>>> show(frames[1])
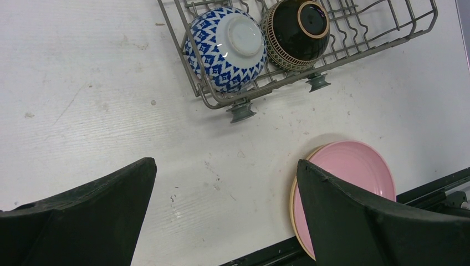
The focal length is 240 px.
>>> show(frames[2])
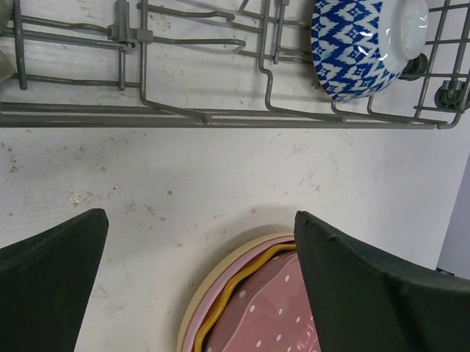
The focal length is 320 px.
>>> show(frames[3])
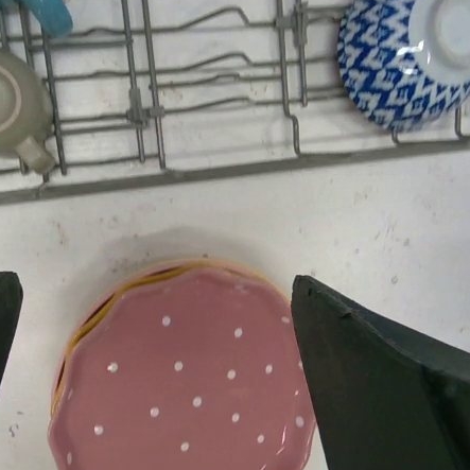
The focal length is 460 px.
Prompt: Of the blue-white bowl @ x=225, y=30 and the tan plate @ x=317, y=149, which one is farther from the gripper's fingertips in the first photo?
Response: The tan plate

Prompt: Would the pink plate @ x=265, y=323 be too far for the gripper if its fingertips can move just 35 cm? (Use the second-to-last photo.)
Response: No

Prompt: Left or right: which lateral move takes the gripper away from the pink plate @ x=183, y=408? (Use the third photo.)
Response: Left

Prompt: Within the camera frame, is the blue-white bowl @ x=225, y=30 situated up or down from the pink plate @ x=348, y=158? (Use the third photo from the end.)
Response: Up

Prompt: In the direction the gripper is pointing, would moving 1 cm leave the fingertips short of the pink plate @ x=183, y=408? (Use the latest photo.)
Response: Yes

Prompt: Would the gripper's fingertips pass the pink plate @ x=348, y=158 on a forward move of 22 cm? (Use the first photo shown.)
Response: Yes

